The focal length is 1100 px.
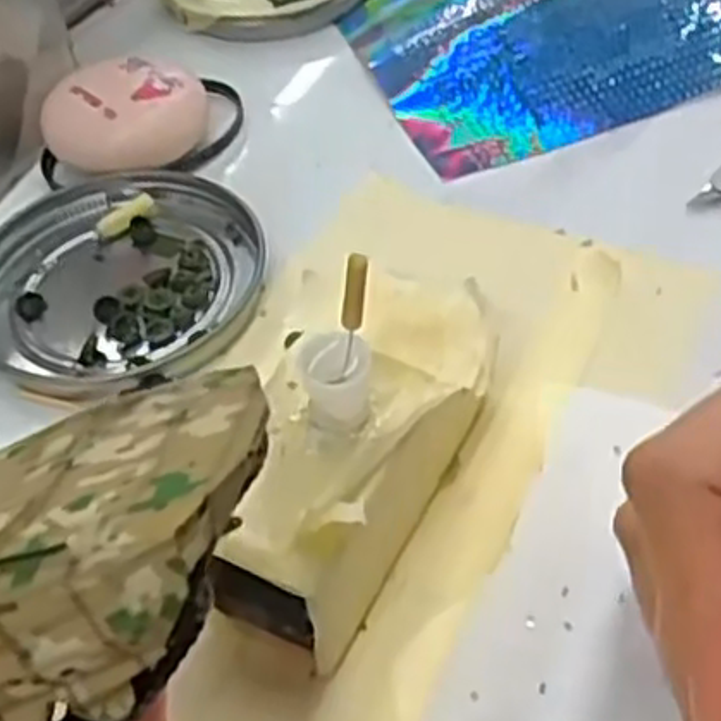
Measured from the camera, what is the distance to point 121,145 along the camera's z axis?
32.3 cm

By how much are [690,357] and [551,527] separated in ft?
0.204

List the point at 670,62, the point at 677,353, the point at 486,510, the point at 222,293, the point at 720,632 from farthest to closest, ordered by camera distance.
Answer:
the point at 670,62
the point at 222,293
the point at 677,353
the point at 486,510
the point at 720,632

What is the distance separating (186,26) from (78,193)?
93mm

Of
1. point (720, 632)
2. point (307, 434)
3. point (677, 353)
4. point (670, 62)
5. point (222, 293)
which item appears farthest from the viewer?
point (670, 62)

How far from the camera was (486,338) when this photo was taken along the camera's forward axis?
0.753ft

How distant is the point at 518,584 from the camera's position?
0.764 feet

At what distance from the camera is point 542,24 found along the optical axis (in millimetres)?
355

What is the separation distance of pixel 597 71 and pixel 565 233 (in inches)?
2.95

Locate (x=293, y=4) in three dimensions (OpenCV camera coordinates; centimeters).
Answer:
(-2.4, -12.8, 39.1)

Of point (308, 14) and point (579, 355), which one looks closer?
point (579, 355)

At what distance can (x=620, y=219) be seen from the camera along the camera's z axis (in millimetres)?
304

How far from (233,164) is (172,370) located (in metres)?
0.089

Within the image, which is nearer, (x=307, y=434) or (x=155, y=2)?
(x=307, y=434)

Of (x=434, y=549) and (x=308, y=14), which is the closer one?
(x=434, y=549)

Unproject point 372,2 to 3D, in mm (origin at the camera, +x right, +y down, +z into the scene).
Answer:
(4, -126, 382)

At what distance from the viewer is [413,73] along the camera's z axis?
0.355 m

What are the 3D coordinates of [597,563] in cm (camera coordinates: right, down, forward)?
(5.0, 4.3, 23.3)

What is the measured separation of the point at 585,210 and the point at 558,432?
0.078 m

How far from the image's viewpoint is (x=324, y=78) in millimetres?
361

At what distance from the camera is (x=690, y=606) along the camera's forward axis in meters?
0.167

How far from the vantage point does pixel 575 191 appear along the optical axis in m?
0.311

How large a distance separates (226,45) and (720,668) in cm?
28.2
